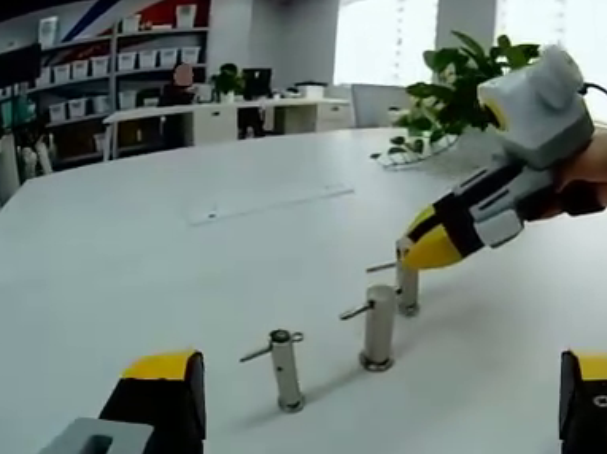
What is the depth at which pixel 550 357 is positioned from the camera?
8.09 inches

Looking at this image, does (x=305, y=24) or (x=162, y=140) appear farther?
(x=305, y=24)

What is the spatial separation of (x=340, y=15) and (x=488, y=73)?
169.19 inches

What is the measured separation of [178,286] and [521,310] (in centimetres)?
34.4

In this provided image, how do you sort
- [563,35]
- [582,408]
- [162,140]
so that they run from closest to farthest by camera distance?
1. [582,408]
2. [563,35]
3. [162,140]

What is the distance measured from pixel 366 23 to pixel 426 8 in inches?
41.78

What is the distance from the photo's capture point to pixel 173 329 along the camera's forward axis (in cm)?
27.3

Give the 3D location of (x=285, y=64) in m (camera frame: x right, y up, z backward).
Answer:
(-0.435, 2.921, -5.623)

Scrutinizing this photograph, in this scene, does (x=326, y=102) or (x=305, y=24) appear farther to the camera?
(x=305, y=24)

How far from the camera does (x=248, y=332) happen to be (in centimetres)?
27.2

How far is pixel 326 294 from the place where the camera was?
1.045 feet

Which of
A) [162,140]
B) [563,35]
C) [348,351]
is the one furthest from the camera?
[162,140]

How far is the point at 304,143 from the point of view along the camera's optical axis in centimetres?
101.1

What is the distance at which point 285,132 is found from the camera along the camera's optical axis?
3.939m

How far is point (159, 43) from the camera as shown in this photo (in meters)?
4.431

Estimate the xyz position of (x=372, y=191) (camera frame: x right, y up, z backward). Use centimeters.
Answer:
(12.4, 6.5, -59.7)

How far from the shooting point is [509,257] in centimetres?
35.8

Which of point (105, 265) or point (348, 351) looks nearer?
point (348, 351)

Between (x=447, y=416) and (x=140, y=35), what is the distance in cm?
579.0

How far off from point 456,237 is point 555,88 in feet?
0.414

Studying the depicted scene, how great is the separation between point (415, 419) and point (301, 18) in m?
6.060

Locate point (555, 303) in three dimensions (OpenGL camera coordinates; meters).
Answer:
(0.249, -0.084, -0.265)

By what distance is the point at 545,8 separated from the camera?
5.434ft
